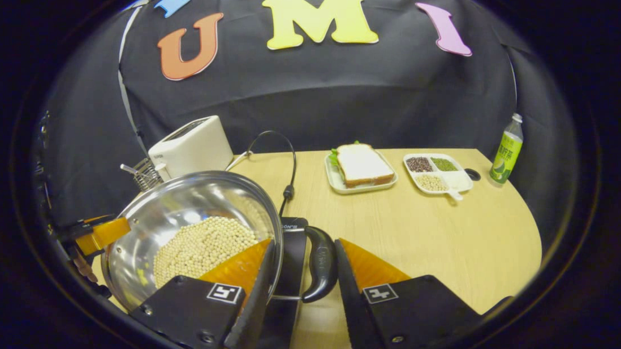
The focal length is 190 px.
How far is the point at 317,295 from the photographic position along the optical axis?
9.3cm

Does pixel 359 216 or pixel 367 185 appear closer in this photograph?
pixel 359 216

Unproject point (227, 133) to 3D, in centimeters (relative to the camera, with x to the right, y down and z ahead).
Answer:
(-30.7, -17.3, 60.6)

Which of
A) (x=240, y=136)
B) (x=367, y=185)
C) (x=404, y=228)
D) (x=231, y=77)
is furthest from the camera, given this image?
(x=240, y=136)

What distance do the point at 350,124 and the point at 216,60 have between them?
54.7 cm

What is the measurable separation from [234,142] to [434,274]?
71.6 centimetres

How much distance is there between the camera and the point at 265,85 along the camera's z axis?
521 millimetres

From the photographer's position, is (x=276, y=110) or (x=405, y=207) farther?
(x=276, y=110)

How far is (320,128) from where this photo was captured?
1.966 ft

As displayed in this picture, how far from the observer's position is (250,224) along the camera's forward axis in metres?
0.21

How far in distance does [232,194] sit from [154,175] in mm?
424

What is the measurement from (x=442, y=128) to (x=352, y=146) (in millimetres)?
425

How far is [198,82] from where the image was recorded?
1.579 feet

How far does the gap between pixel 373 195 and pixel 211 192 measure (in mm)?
292

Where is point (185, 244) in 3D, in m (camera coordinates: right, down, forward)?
(-0.173, 0.112, 0.193)

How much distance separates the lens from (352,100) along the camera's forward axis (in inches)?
21.03

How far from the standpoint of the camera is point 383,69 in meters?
0.46

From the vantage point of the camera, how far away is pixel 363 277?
0.08 m

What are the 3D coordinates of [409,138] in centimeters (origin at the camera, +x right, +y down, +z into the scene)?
(36.5, -14.8, 58.4)

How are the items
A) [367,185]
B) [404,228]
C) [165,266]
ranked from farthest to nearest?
1. [367,185]
2. [404,228]
3. [165,266]

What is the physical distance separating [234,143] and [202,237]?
50.5 cm

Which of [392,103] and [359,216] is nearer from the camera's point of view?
[359,216]

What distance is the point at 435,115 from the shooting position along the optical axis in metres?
0.51
